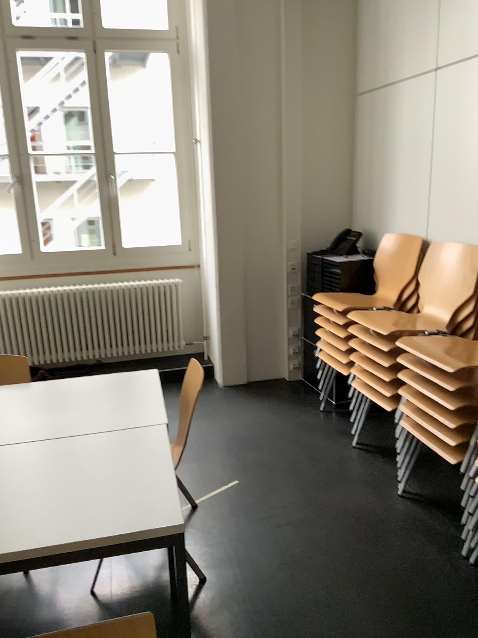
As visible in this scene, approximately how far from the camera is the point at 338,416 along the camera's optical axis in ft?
12.1

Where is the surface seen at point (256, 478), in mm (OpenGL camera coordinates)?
(101, -912, -2904)

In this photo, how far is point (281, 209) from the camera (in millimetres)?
4023

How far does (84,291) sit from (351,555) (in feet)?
9.32

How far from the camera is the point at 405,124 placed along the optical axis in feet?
10.8

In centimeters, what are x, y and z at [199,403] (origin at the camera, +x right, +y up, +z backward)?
(-29, -68, -391)

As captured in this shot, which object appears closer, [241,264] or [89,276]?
[241,264]

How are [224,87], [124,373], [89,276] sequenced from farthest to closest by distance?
[89,276], [224,87], [124,373]

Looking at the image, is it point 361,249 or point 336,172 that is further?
point 336,172

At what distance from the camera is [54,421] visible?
2.02 m

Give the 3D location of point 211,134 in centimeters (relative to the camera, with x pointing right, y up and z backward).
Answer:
(-19, 128, -383)

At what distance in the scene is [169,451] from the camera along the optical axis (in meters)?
1.87

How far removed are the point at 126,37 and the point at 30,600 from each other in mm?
3725

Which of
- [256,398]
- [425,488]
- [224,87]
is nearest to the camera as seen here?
[425,488]

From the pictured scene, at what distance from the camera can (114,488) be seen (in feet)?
5.12

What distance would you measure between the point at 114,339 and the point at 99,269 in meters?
0.58

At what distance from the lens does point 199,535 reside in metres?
2.44

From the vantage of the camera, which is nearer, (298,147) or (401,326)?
(401,326)

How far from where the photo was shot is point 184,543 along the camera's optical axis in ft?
7.82

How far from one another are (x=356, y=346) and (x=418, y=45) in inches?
71.1

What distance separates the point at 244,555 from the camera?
2311 millimetres

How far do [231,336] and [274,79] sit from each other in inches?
74.8

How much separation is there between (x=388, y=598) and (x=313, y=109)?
318cm
